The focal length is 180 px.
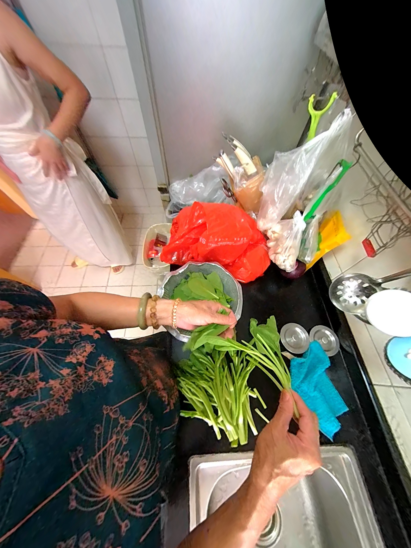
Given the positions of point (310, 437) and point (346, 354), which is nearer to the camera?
point (310, 437)

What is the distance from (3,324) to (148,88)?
0.66 meters

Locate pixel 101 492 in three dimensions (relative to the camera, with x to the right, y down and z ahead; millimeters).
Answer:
(-91, 190, 159)

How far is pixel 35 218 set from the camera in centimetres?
199.3

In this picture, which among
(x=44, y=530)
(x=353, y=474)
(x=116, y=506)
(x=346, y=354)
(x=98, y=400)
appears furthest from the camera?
(x=346, y=354)

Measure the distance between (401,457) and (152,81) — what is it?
1134 millimetres

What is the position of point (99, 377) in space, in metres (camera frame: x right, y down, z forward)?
(-0.125, 0.122, 0.214)

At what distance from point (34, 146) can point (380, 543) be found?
160.7cm

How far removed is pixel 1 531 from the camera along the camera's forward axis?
0.11 m

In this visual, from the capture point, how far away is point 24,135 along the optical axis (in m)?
0.73

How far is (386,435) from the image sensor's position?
0.45 m

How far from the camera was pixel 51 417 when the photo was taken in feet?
0.53

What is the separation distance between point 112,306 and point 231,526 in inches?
14.57

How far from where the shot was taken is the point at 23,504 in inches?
4.90

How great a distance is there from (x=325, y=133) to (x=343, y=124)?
3.0 cm

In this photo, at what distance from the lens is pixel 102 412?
0.648ft

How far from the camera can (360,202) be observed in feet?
1.39

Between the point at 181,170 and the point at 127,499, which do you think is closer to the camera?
the point at 127,499

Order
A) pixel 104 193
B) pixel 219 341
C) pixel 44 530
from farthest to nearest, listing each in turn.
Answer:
pixel 104 193 → pixel 219 341 → pixel 44 530

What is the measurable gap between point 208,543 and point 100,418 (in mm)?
234

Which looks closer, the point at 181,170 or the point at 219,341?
the point at 219,341

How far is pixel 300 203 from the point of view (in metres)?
0.52

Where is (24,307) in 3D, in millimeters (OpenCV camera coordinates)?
(-222, 40, 222)
